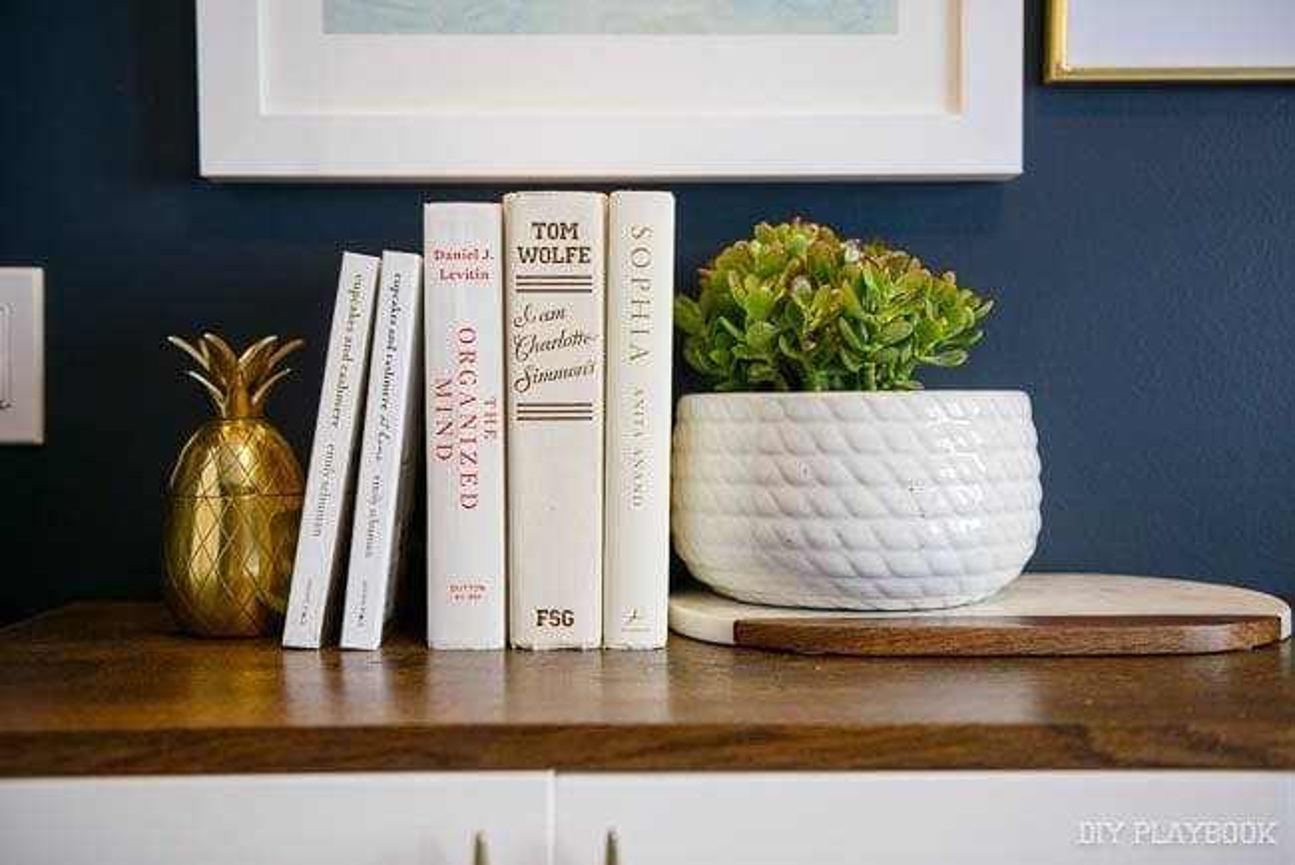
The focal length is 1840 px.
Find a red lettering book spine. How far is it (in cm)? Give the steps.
Pixel: (463, 427)
Opposite edges: (463, 204), (467, 646)
Size in pixels = sqrt((467 - 463)^2 + (646 - 204)^2) = 442 px
True size ≈ 23.4 cm
Distance = focal length * true size / size in pixels = 1840 * 23.4 / 442 = 97.4 cm
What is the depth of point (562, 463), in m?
0.971
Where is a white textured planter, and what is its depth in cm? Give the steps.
Pixel: (855, 495)
Opposite edges: (676, 495), (1038, 495)
Size in pixels = 1038 - 676 = 362 px
True size ≈ 19.2 cm
Distance = focal length * true size / size in pixels = 1840 * 19.2 / 362 = 97.6 cm
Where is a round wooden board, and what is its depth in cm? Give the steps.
Pixel: (1011, 622)
Opposite edges: (670, 622), (1286, 616)
Size in pixels = sqrt((1286 - 670)^2 + (622 - 616)^2) = 616 px
True size ≈ 32.2 cm
Distance = focal length * true size / size in pixels = 1840 * 32.2 / 616 = 96.2 cm
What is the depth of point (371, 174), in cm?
110.6
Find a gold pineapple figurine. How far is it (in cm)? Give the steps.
Pixel: (234, 497)
Opposite edges: (226, 632), (258, 341)
Size in pixels = sqrt((258 - 226)^2 + (632 - 341)^2) = 293 px
True size ≈ 16.0 cm
Distance = focal length * true size / size in pixels = 1840 * 16.0 / 293 = 100.5 cm
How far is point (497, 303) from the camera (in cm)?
97.2
